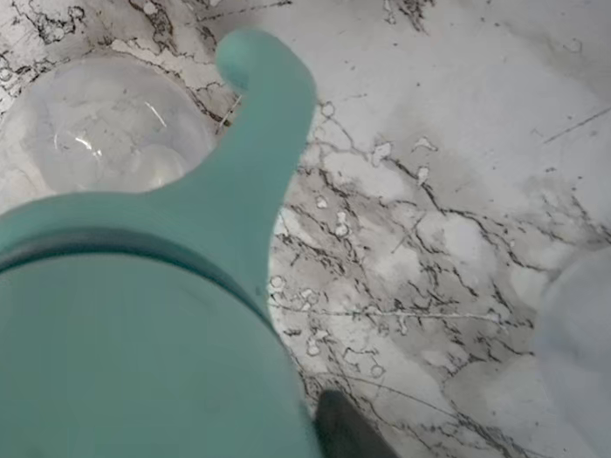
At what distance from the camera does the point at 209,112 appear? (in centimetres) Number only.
21.2
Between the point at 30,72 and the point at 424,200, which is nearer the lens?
point at 30,72
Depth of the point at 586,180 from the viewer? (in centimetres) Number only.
26.9
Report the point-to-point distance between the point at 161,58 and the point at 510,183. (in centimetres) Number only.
14.0
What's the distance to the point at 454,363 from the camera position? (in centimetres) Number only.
29.0
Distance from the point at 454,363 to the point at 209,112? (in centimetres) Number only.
14.6
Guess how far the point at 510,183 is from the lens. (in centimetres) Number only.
26.0
